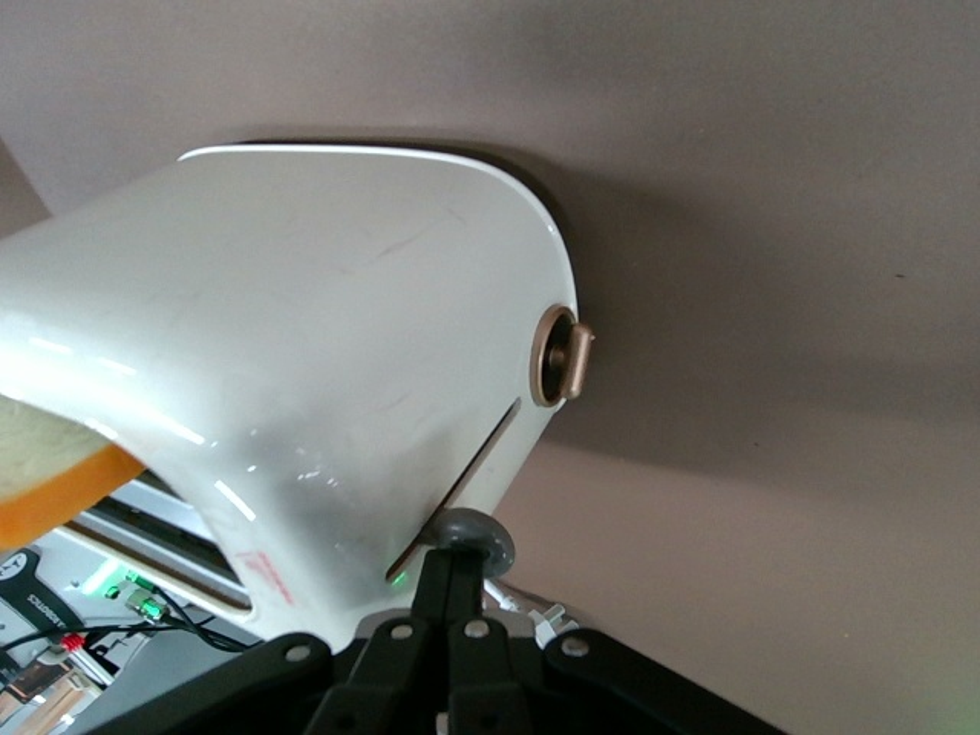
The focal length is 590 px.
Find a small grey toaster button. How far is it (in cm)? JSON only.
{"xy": [475, 536], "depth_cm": 15.4}
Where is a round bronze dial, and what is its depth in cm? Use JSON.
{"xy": [559, 356], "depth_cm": 22.6}
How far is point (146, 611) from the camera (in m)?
0.795
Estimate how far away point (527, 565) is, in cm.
40.7
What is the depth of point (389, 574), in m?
0.158
